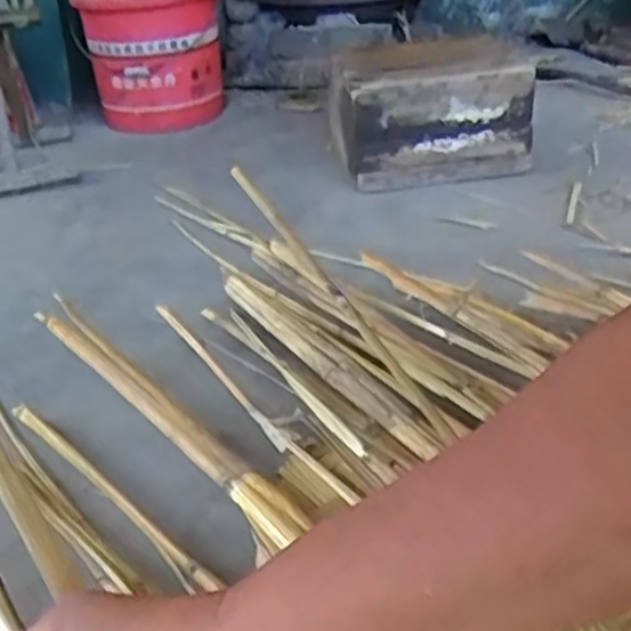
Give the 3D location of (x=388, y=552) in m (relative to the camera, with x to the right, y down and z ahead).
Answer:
(0.022, 0.072, 0.255)

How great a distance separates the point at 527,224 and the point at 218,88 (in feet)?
2.680

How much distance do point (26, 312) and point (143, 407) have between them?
0.390m

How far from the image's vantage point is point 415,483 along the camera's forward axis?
271 millimetres

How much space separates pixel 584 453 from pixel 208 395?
21.48 inches

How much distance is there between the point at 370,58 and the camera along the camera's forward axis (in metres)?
1.260

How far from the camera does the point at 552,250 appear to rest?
0.978m

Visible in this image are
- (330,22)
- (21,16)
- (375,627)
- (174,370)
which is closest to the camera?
(375,627)

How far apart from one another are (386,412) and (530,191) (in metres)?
0.628

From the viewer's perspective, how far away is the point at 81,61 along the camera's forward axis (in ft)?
5.973

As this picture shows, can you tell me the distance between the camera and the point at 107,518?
2.002 ft

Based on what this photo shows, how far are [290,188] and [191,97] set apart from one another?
43.4cm

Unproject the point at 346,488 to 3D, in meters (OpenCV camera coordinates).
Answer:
(0.021, 0.119, 0.580)

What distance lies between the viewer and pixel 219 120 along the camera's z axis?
161.0 centimetres

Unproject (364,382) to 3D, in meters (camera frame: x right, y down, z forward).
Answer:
(0.039, 0.053, 0.664)

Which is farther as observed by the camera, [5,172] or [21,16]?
[5,172]

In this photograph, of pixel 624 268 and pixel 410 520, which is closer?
pixel 410 520

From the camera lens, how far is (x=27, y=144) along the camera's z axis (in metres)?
1.512

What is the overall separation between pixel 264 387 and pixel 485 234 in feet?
1.408

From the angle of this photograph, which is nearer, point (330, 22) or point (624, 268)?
point (624, 268)

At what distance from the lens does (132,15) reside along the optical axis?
1.428 metres

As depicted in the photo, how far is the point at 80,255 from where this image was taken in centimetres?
109.3

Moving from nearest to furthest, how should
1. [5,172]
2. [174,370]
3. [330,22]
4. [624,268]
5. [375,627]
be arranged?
[375,627]
[174,370]
[624,268]
[5,172]
[330,22]
